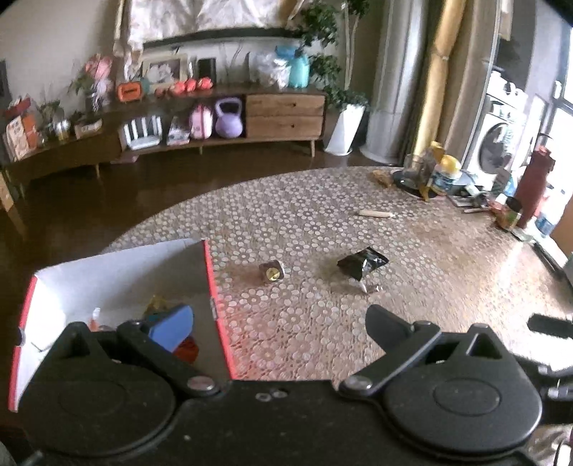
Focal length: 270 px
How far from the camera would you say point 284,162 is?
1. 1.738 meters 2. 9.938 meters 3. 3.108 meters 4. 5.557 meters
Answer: 1
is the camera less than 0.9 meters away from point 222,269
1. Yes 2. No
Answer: 1
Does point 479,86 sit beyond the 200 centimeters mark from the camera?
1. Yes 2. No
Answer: 2
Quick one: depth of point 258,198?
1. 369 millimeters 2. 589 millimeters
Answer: 2
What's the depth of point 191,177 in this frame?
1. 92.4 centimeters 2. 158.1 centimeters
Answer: 2
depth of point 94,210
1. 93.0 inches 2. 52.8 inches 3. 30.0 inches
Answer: 2
